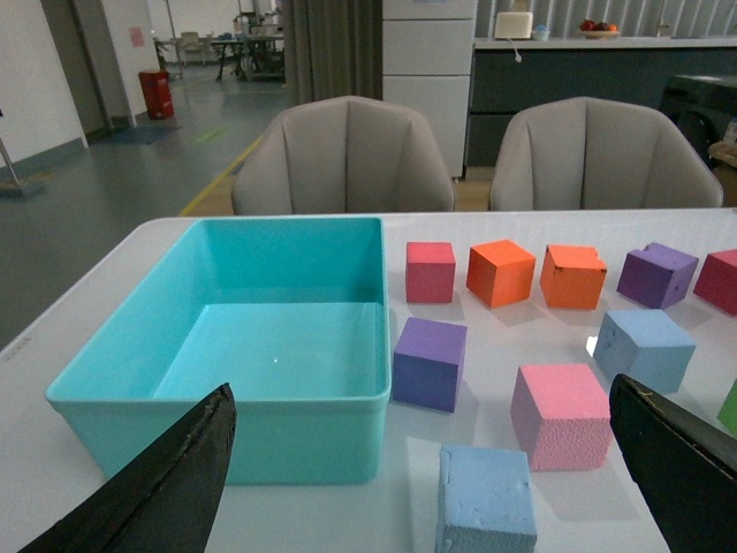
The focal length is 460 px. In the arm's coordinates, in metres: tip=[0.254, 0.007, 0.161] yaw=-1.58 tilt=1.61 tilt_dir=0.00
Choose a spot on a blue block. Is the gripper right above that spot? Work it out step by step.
Blue block: pixel (485, 495)
Going straight down, the gripper lands: below the picture
Offset right in the picture ≈ 0.071 m
Offset up in the picture ≈ 0.112 m
Picture right, in the arm's axes = (cos(yaw), sin(yaw)) = (cos(-1.58), sin(-1.58)) = (-0.009, -1.000)
Picture up, in the arm's axes = (-sin(yaw), cos(yaw)) = (1.000, -0.009)
Move = offset right × picture right + offset up × picture up = 0.071 × (-0.009, -1.000) + 0.112 × (1.000, -0.009) = (0.111, -0.072) m
Target = tip + move = (0.254, 0.007) + (0.111, -0.072) = (0.365, -0.065) m
Length of the move = √(0.111² + (-0.072)²) = 0.132 m
Lined up (within 0.02 m)? 0.132 ≥ 0.02, so no
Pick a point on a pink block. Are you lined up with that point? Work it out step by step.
Pink block: pixel (559, 414)
Going straight down, the gripper lands: below the picture
Offset right in the picture ≈ 0.140 m
Offset up in the picture ≈ 0.178 m
Picture right, in the arm's axes = (cos(yaw), sin(yaw)) = (cos(-1.58), sin(-1.58)) = (-0.009, -1.000)
Picture up, in the arm's axes = (-sin(yaw), cos(yaw)) = (1.000, -0.009)
Move = offset right × picture right + offset up × picture up = 0.140 × (-0.009, -1.000) + 0.178 × (1.000, -0.009) = (0.177, -0.142) m
Target = tip + move = (0.254, 0.007) + (0.177, -0.142) = (0.431, -0.135) m
Length of the move = √(0.177² + (-0.142)²) = 0.227 m
Lined up (within 0.02 m)? 0.227 ≥ 0.02, so no
